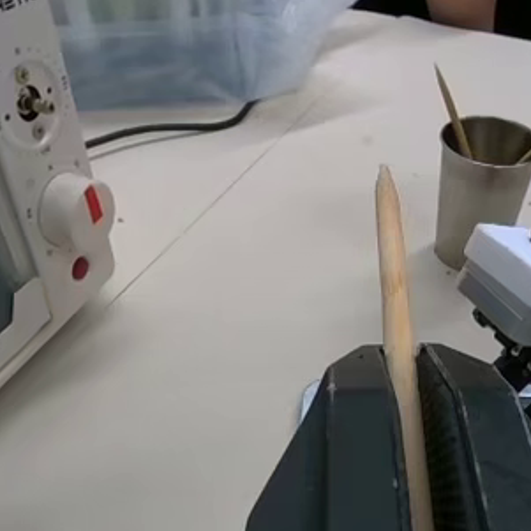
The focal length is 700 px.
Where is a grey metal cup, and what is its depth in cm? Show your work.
Pixel: (484, 189)
Opposite edges: (440, 191), (525, 195)
Size in pixels = √((525 - 440)² + (195 - 191)²) = 85 px
Real size ≈ 5.1 cm
Distance from the camera = focal length · real size / size in pixels = 700 · 5.1 / 85 = 42.0 cm
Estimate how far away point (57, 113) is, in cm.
31.2
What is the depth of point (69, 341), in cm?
38.7
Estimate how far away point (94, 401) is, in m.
0.359
